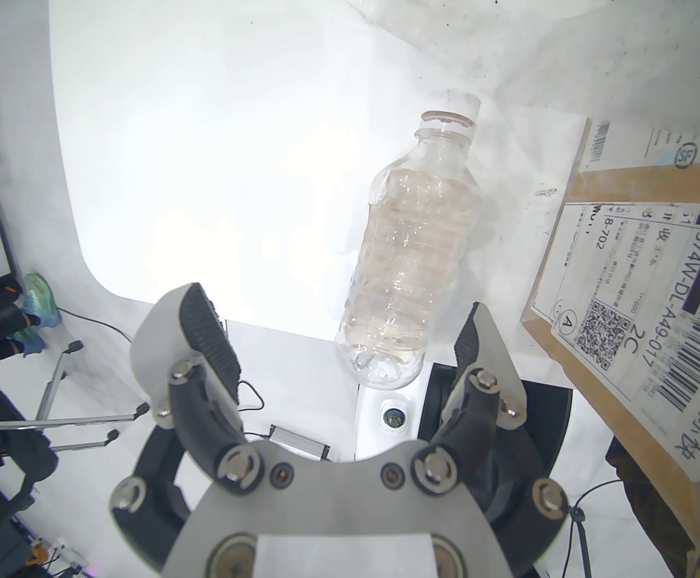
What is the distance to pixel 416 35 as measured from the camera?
0.507 ft

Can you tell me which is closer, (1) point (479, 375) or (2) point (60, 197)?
(1) point (479, 375)

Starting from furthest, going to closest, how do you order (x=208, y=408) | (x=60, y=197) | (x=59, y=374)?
(x=59, y=374), (x=60, y=197), (x=208, y=408)

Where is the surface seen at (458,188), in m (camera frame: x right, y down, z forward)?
(0.062, -0.054, 0.136)

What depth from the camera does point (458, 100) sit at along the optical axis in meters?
0.16

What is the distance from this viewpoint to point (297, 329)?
25.2cm

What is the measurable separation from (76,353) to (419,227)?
6.258 ft

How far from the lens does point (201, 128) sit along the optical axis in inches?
8.01

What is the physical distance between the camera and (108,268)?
277mm

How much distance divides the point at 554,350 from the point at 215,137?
0.28 meters

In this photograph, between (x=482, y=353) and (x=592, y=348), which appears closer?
(x=482, y=353)

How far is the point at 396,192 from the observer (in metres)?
0.14

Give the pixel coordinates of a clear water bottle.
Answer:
[415, 264]

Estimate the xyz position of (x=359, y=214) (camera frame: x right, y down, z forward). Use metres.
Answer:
(0.013, -0.059, 0.202)

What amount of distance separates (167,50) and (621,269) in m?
0.33

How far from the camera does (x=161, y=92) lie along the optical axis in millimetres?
199

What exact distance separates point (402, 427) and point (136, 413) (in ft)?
4.74

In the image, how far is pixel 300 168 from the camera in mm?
199
